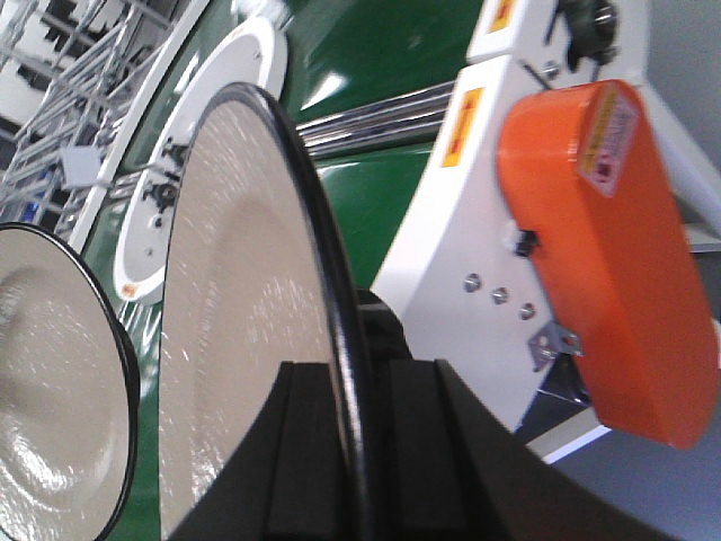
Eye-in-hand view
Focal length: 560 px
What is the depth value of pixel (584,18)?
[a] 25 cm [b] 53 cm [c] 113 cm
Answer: b
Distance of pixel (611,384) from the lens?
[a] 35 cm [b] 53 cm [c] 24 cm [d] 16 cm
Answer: b
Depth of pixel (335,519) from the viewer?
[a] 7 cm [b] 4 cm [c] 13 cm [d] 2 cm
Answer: a
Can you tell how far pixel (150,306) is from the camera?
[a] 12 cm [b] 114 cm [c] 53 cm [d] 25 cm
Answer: b
